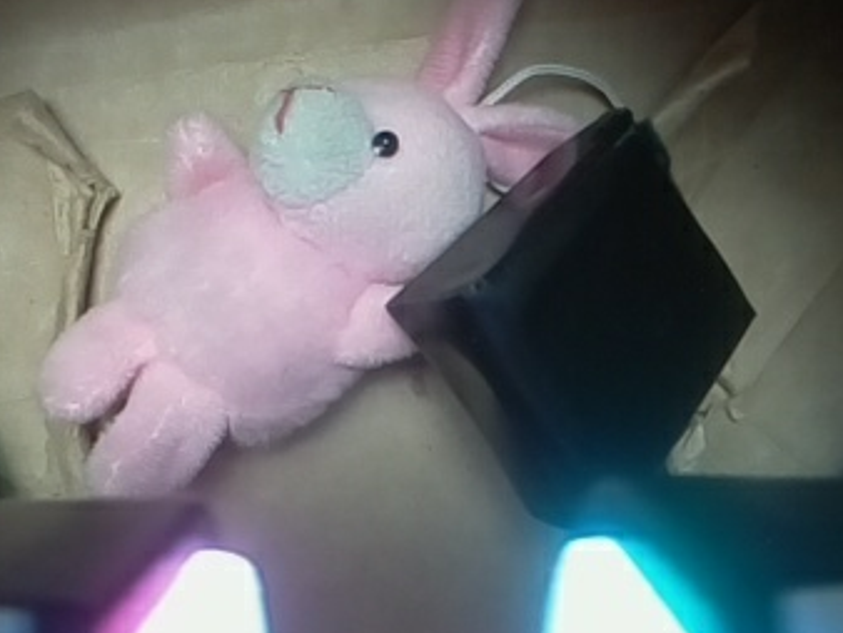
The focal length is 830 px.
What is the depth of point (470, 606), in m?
0.145
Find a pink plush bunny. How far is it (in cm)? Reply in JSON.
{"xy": [245, 315], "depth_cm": 12.5}
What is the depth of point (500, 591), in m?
0.145
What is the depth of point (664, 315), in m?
0.122
